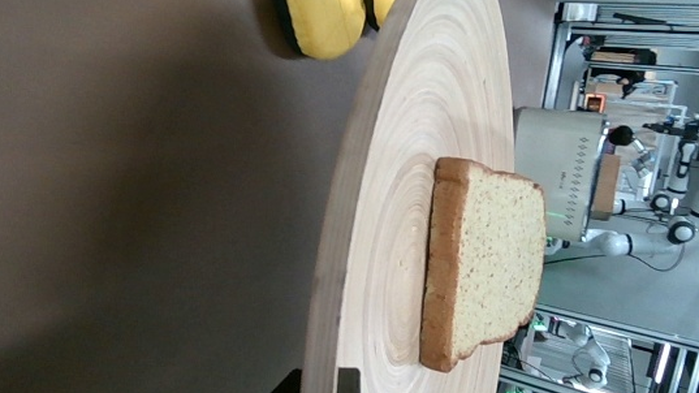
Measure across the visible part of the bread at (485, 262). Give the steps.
Physical size ≈ 8.8 cm
Edges: (478, 344), (493, 170)
Size in the image = √((493 − 478)² + (344 − 170)²) = 175 px
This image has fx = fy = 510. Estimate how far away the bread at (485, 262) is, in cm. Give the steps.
Distance from the camera = focal length × physical size ÷ size in the image = 510 × 8.8 ÷ 175 = 25.6 cm
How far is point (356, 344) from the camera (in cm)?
17.3
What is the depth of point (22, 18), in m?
0.14
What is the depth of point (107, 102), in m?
0.17
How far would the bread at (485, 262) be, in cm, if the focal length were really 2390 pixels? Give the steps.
Distance from the camera = focal length × physical size ÷ size in the image = 2390 × 8.8 ÷ 175 = 120.2 cm
